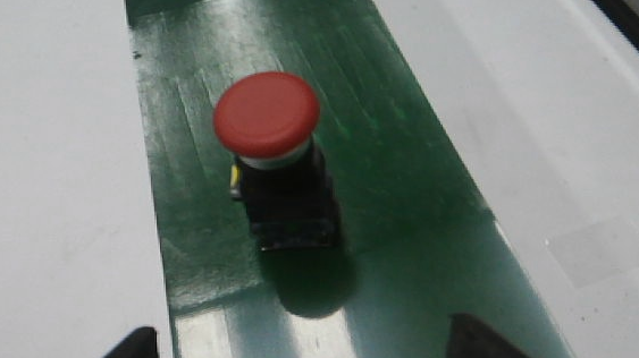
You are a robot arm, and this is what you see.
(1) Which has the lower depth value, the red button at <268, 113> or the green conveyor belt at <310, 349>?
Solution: The red button, it seems.
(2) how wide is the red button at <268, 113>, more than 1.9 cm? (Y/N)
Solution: Y
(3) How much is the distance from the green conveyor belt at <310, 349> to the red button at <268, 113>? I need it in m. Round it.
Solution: roughly 0.10 m
